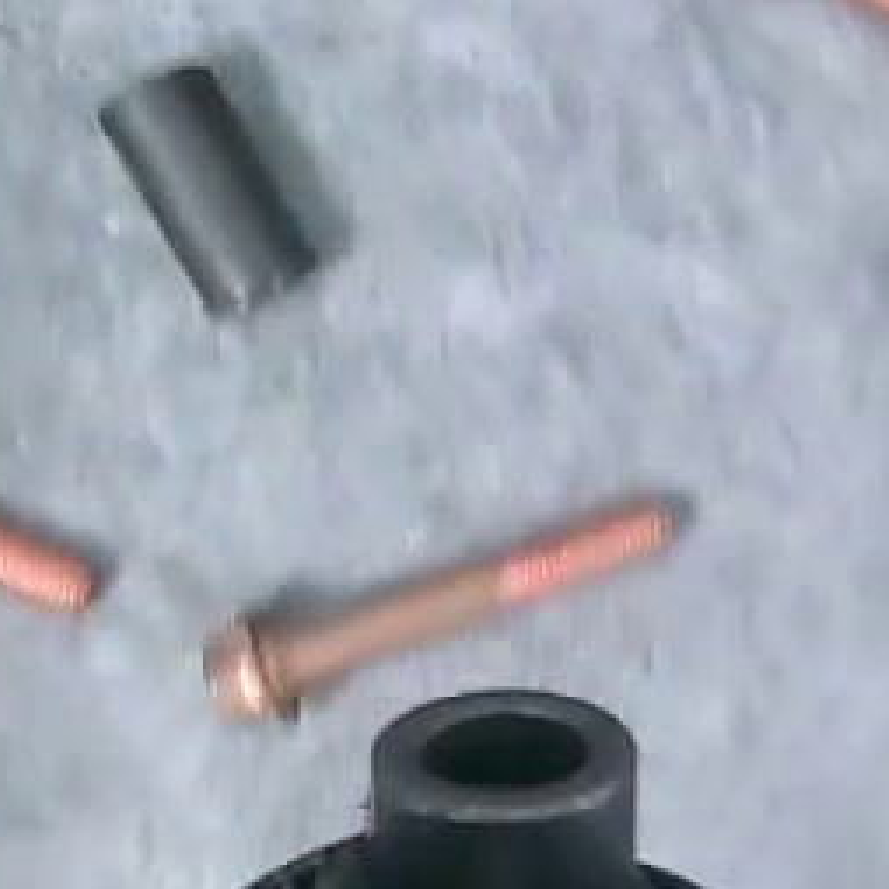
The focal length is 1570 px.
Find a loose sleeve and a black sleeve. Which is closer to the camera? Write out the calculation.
Loose sleeve: at (211, 190), depth ~ 22.3 cm
Black sleeve: at (505, 799), depth ~ 11.5 cm
Comparison: 11.5 < 22.3
Closer to the camera: black sleeve
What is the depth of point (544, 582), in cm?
24.2
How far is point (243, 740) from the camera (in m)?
0.26
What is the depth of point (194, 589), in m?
0.25
